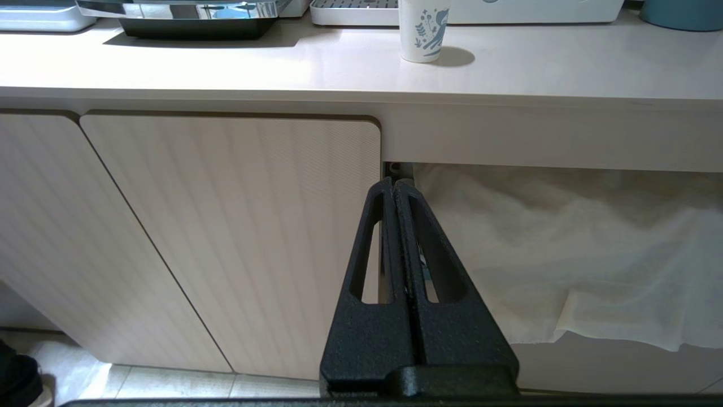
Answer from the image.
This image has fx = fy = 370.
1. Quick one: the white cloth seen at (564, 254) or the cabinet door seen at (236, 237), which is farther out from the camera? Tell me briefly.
The white cloth is the more distant one.
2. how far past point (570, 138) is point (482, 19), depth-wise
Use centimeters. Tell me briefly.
12.6 centimeters behind.
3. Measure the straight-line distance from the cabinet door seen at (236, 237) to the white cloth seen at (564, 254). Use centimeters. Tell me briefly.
Straight line: 62.0 centimeters.
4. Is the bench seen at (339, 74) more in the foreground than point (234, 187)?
Yes
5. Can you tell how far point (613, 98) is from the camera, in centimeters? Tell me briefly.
About 41.0 centimeters from the camera.
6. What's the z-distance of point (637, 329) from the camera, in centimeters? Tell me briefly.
Estimated at 72.8 centimeters.
